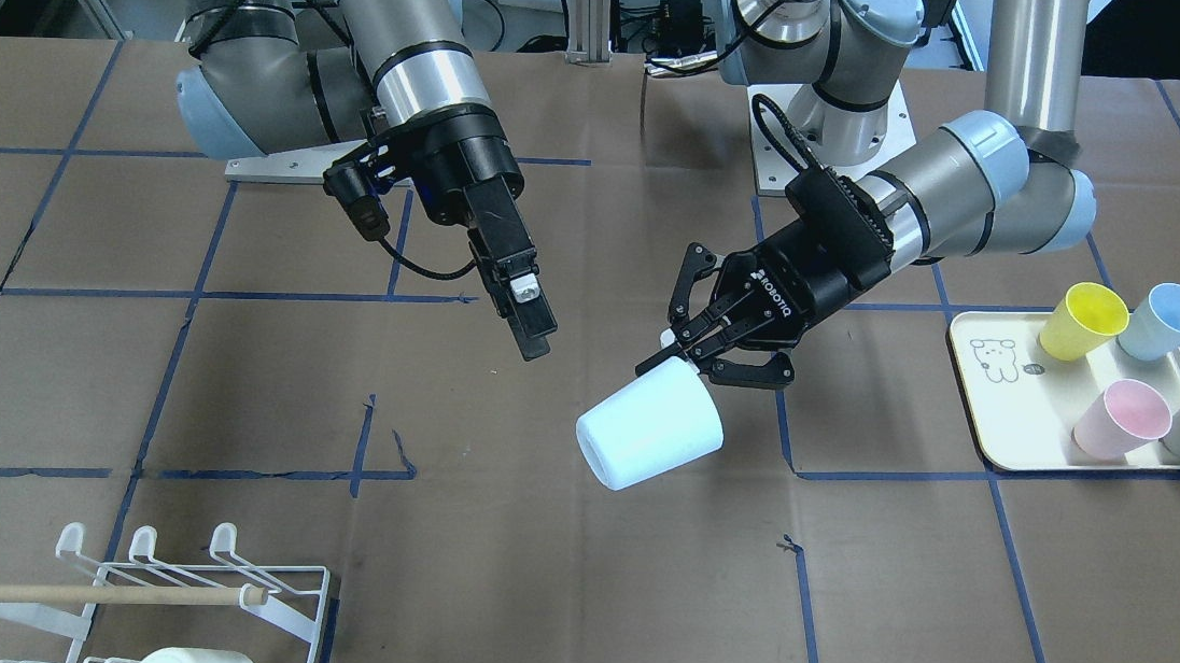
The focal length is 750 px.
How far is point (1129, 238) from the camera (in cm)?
107.4
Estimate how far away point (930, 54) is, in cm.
227.0
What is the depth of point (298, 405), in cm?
87.8
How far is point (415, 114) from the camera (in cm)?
51.8
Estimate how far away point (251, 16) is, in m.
0.59
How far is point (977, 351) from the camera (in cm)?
95.4
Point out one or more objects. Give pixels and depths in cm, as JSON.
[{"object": "black power adapter", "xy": [685, 27], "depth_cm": 221.8}, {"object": "pink cup", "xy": [1131, 414], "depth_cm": 88.0}]
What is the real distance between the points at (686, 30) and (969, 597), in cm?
188.0
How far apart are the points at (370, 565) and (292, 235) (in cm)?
47.1
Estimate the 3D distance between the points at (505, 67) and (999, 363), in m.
0.85
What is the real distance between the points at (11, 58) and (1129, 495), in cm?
167.5
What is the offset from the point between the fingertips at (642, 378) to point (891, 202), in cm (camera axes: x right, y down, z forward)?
17.5, -12.3, -2.2
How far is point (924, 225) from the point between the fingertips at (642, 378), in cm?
23.3
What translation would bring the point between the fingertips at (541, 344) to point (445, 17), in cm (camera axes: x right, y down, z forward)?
-6.9, -23.5, -0.2
